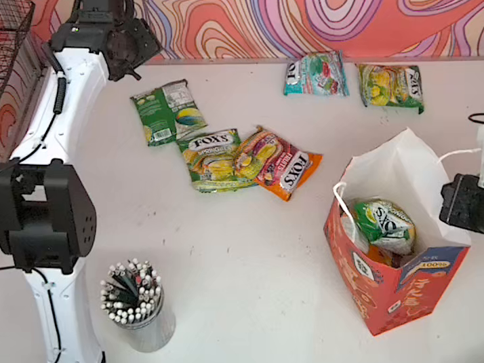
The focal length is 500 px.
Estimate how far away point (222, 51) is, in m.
1.26
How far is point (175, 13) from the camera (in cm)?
117.6
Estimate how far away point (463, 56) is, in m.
1.28
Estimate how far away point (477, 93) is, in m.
1.18
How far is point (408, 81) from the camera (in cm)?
115.6
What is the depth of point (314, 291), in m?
0.88
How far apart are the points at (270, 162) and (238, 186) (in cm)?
7.8
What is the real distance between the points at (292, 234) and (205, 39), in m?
0.54
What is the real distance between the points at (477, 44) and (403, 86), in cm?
28.4
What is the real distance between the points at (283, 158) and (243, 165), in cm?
8.4
